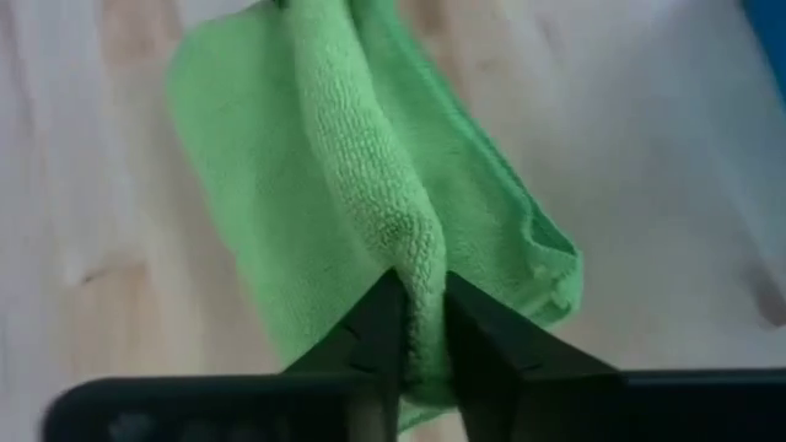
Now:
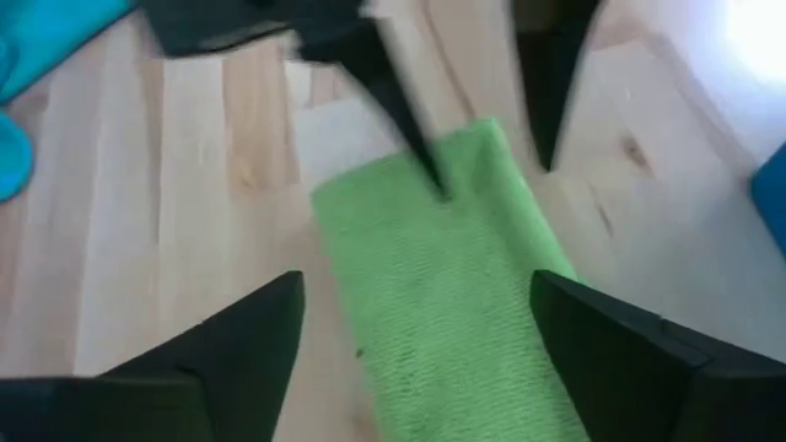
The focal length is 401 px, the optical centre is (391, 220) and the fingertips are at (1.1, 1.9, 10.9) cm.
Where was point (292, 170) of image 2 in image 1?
[174, 21]
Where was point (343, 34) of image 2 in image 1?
out of view
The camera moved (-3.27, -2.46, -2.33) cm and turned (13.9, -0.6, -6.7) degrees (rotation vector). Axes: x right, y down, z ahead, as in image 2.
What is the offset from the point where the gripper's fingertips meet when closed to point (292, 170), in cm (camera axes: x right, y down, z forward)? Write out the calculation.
Same point in image 1: (174, 21)
Lens distortion: small
Corrected for the turn = (174, 21) rotated by (-13.9, 0.6, 6.7) degrees = (215, 111)
Parallax in x = 215 - 292 = -77 px
Pixels from centre = 215 - 391 = -176 px
Depth = (focal length * move right - pixels from centre * move ahead) / parallax = (401 * (-3.27) - (-176) * (-2.33)) / (-77) = (-1311.27 - 410.08) / (-77) = -1721.35 / (-77) = 22.4 cm
Right of the camera = (x - centre x) * depth / focal length = (292 - 391) * 22.4 / 401 = -5.5 cm
Down from the camera = (y - centre y) * depth / focal length = (170 - 220) * 22.4 / 401 = -2.8 cm
Offset = (right, down, depth) - fingertips = (-5.5, -2.8, 22.4) - (1.1, 1.9, 10.9) = (-6.6, -4.7, 11.5) cm
Between the fingers? no
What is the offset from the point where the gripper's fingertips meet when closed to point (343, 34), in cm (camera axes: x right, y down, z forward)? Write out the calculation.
Same point in image 1: out of view, so can't triangulate
Depth by eye ~ 11.9 cm
Right of the camera = (x - centre x) * depth / focal length = (343 - 391) * 11.9 / 401 = -1.4 cm
Down from the camera = (y - centre y) * depth / focal length = (34 - 220) * 11.9 / 401 = -5.5 cm
Offset = (right, down, depth) - fingertips = (-1.4, -5.5, 11.9) - (1.1, 1.9, 10.9) = (-2.5, -7.4, 1.0) cm
Between the fingers? no
